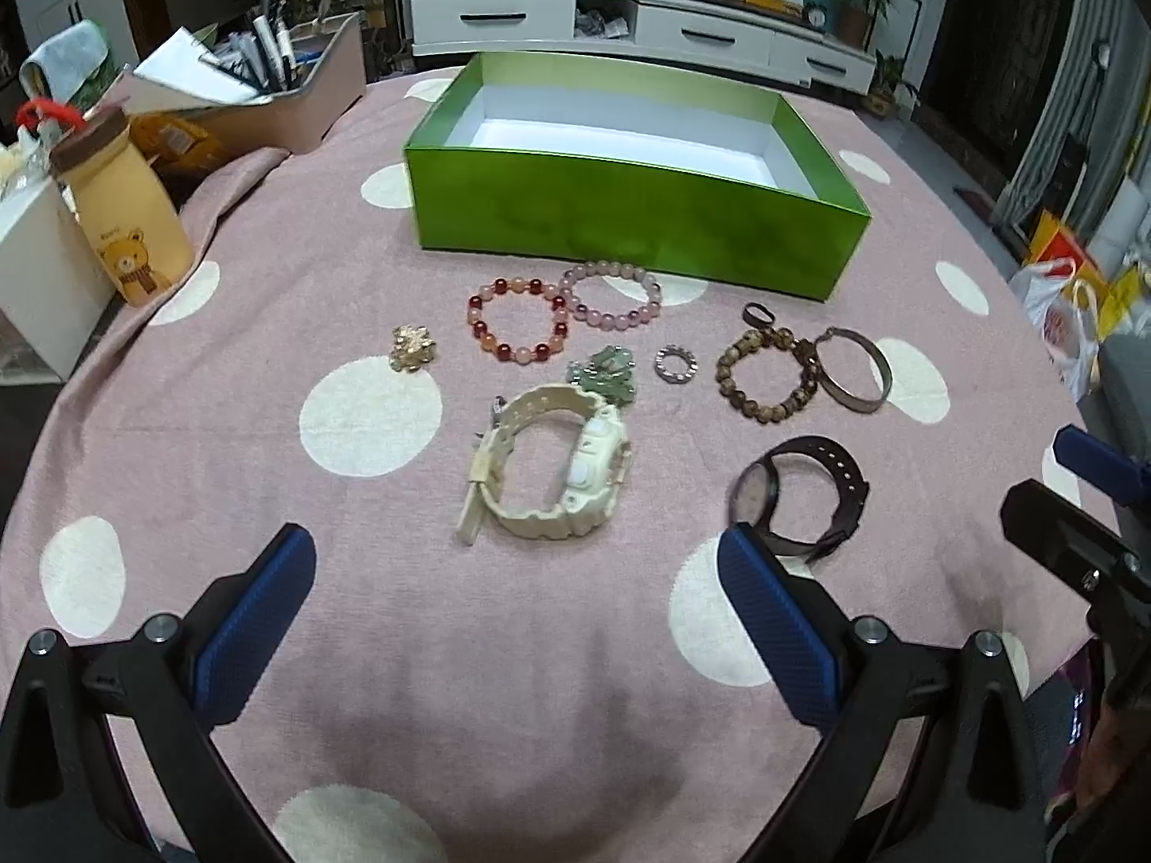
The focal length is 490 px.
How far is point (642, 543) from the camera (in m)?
0.20
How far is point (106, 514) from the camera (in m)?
0.19
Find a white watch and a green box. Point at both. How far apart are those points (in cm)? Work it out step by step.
White watch: pixel (600, 458), depth ≈ 17.5 cm
Green box: pixel (555, 156), depth ≈ 23.6 cm
Difference in the image plane ≈ 14.6 cm
Depth difference = 23.6 − 17.5 = 6.1 cm
Distance = √(difference in the image plane² + depth difference²) = √(14.6² + 6.1²) = 15.8 cm
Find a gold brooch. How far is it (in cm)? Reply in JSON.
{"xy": [415, 346], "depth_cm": 24.0}
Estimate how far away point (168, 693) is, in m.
0.05
